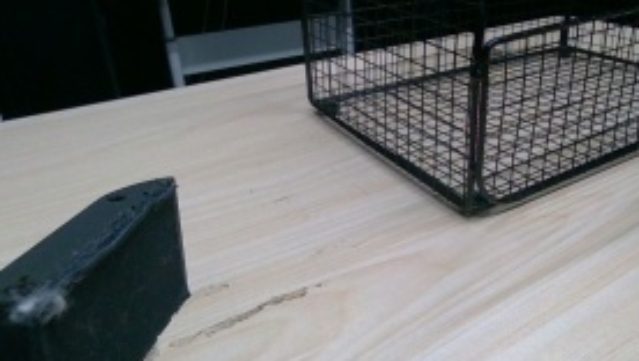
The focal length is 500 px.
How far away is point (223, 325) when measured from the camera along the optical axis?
22.5 centimetres

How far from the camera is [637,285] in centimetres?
21.7

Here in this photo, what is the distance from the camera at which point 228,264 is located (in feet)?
0.859

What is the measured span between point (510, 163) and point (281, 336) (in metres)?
0.195

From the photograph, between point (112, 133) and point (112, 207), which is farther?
point (112, 133)

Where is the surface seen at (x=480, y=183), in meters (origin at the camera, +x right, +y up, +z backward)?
(0.090, -0.002, -0.273)

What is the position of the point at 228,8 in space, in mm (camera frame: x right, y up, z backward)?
(-401, 768, -2267)

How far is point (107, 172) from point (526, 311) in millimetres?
285

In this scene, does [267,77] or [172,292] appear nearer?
[172,292]

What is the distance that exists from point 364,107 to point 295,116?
0.060m

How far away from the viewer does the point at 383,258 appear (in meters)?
0.254

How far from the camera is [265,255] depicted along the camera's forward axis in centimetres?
26.6

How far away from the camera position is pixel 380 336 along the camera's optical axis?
0.209m

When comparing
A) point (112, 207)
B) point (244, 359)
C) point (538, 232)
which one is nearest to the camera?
point (112, 207)

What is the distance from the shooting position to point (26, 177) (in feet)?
1.191

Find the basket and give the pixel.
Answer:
(535, 59)

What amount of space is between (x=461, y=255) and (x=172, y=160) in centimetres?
21.8

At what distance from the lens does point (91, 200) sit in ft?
1.083
